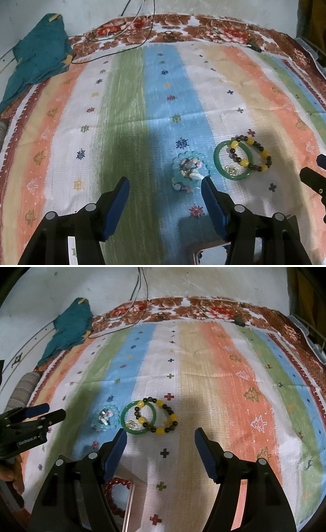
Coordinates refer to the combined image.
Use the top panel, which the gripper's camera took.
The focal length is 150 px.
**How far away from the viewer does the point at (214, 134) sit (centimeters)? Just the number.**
25.4

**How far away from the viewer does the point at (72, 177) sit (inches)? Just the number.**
8.3

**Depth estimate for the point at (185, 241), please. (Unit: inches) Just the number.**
6.1

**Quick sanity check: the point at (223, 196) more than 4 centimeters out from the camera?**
Yes.

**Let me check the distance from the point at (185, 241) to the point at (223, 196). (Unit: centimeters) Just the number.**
12.5

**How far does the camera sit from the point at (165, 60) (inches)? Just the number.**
16.6

